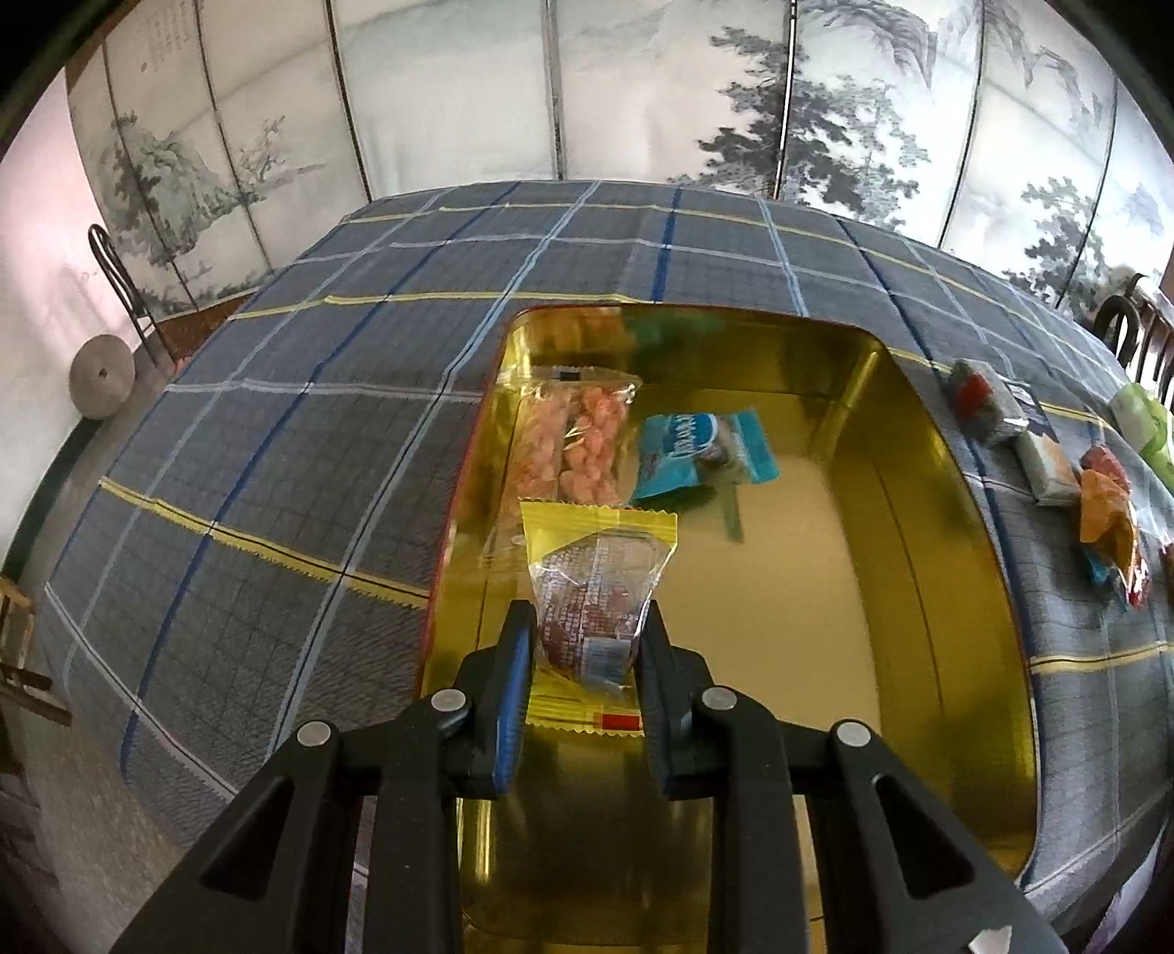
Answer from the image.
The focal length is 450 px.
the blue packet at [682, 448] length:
5.3 centimetres
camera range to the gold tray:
15.5 centimetres
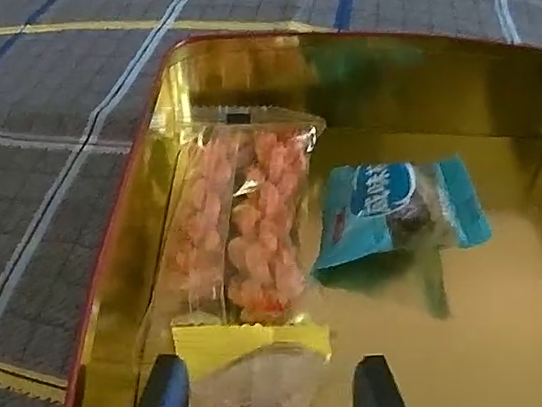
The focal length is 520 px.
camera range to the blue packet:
16.1 centimetres
